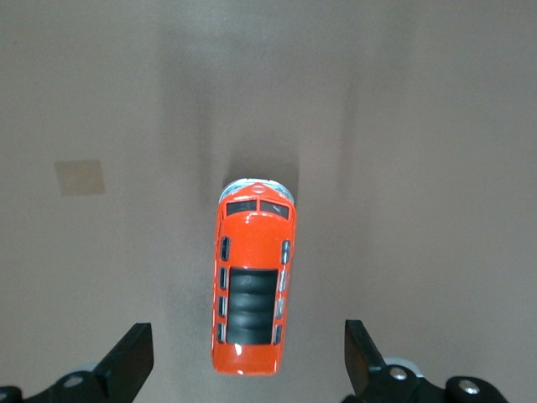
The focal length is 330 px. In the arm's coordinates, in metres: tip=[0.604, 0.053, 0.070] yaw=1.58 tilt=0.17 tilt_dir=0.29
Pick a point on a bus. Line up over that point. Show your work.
Bus: pixel (252, 285)
Spot straight below the gripper: (251, 302)
Error right in the picture ≈ 0.001 m
Error up in the picture ≈ 0.010 m
Picture right, in the arm's axes = (cos(yaw), sin(yaw)) = (cos(1.58), sin(1.58)) = (-0.009, 1.000)
Picture up, in the arm's axes = (-sin(yaw), cos(yaw)) = (-1.000, -0.009)
Move = error right · picture right + error up · picture up = 0.001 · (-0.009, 1.000) + 0.010 · (-1.000, -0.009) = (-0.010, 0.001) m
Goal = tip + move = (0.604, 0.053) + (-0.010, 0.001) = (0.594, 0.054) m
Length of the move = √((-0.010)² + 0.001²) = 0.010 m
Already lined up (within 0.02 m)? 0.010 < 0.02, so yes
